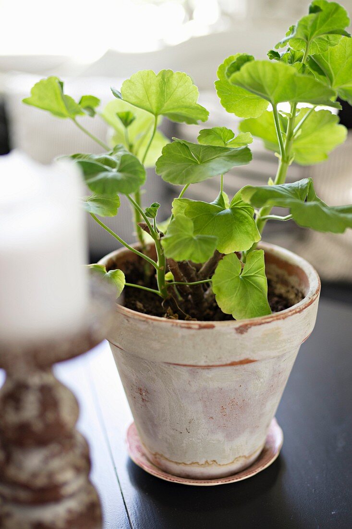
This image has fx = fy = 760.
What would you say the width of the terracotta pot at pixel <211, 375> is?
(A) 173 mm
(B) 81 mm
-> A
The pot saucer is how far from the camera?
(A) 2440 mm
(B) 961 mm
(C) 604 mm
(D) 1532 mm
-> C
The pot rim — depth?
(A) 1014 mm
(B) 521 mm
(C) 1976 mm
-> B
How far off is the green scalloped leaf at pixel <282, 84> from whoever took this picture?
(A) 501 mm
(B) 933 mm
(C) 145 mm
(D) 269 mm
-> A
